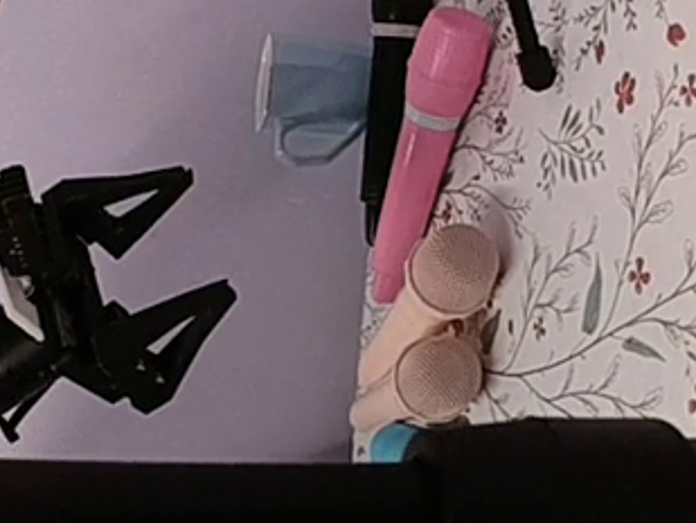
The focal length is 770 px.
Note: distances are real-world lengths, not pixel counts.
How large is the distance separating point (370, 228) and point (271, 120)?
0.380ft

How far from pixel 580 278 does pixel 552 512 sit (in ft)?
0.892

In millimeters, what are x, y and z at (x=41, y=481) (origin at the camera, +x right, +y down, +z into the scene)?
(-32, 21, 72)

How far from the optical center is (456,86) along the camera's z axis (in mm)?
442

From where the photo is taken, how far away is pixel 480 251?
1.308ft

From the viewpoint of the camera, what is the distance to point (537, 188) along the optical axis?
37.7 centimetres

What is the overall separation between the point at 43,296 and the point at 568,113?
0.290m

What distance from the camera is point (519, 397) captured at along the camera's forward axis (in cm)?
38.2

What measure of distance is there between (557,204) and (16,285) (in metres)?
0.278

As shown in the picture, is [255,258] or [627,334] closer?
[627,334]

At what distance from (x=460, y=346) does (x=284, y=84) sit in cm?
26.9

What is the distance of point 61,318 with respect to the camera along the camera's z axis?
0.405 m

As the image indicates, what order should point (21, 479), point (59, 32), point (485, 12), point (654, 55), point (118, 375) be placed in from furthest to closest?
point (59, 32), point (485, 12), point (118, 375), point (654, 55), point (21, 479)

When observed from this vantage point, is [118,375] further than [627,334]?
Yes

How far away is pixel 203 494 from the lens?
0.077 meters

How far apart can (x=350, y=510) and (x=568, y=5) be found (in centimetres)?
33.3

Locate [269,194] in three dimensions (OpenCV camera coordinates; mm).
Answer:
(-77, -64, 743)

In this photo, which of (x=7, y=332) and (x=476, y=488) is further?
(x=7, y=332)

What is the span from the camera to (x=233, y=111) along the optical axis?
0.726m

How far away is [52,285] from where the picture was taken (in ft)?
1.330

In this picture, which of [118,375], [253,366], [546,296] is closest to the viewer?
[546,296]

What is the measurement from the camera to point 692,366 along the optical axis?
24.9 centimetres

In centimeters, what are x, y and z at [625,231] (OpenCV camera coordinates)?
(11.2, -1.4, 29.9)
